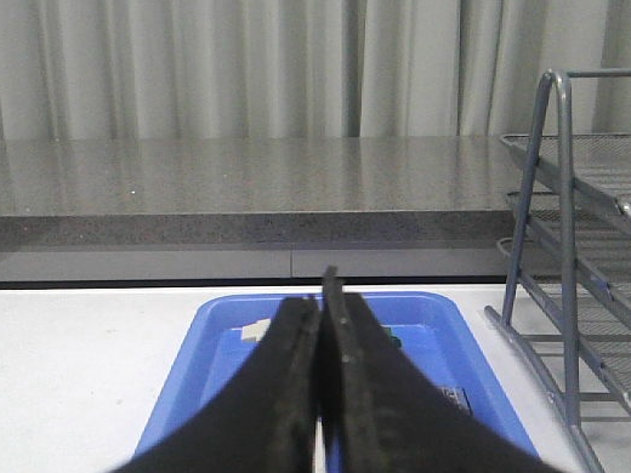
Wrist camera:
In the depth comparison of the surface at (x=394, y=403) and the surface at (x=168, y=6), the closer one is the surface at (x=394, y=403).
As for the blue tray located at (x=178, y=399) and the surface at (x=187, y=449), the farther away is the blue tray located at (x=178, y=399).
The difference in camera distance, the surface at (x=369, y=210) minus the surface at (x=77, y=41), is -0.525 m.
